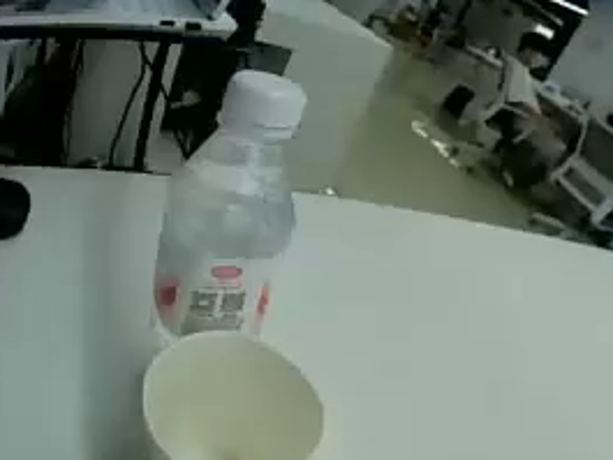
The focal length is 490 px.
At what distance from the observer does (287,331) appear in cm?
33.7

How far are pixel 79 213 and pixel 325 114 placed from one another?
168.3 cm

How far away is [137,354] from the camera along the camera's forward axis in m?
0.278

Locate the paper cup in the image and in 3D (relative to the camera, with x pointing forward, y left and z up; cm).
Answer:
(232, 431), at (23.2, 4.1, -9.9)

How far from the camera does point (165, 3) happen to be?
44.4 cm

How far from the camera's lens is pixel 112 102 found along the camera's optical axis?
1.508m

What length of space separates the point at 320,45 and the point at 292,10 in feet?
0.699

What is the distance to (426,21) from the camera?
4.809m

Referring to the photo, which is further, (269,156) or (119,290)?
(119,290)

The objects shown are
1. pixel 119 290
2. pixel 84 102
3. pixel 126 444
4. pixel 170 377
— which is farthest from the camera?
pixel 84 102

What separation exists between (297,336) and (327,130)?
1.759 m

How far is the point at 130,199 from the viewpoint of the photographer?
41.1 cm

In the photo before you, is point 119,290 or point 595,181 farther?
point 595,181

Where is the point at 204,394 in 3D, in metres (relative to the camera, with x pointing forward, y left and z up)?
(0.214, 0.049, -0.073)

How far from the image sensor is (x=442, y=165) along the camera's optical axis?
331.3 cm

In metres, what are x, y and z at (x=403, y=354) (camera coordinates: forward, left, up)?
(0.354, -0.072, -0.093)

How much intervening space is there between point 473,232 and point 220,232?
0.469 metres

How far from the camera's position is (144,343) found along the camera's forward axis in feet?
0.946
